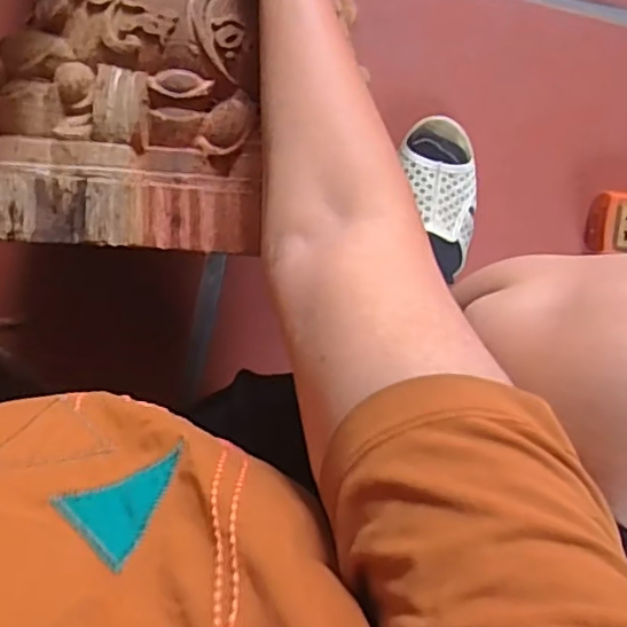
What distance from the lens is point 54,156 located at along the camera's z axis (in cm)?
43.0

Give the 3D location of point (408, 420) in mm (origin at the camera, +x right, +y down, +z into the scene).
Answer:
(32, 35, 230)

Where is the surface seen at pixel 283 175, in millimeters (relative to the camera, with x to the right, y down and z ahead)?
(-14, -66, 323)

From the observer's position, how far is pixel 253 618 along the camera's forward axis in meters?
0.23

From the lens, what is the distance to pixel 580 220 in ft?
2.23

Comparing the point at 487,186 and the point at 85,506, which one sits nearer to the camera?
the point at 85,506

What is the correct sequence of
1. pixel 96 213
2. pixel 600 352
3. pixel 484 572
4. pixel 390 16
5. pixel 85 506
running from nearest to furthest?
pixel 484 572 → pixel 600 352 → pixel 85 506 → pixel 96 213 → pixel 390 16

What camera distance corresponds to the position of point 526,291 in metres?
0.29

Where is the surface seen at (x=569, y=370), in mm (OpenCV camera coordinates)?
(91, 20, 244)

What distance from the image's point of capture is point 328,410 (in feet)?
0.85

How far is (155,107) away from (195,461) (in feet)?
0.80

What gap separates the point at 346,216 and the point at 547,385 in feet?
0.37

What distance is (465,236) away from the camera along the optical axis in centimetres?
63.5

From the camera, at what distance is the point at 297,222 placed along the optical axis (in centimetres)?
31.5

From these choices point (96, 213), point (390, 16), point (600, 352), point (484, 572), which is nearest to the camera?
point (484, 572)

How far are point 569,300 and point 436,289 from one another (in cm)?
5.1

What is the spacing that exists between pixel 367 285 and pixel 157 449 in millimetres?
137

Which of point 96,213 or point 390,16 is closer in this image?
point 96,213

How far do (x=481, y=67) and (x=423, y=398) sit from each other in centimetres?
51.4

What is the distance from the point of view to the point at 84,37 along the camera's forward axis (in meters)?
0.43

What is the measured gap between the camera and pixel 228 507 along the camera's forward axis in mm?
269

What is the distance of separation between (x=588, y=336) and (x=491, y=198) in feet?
1.49

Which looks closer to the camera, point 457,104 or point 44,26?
point 44,26
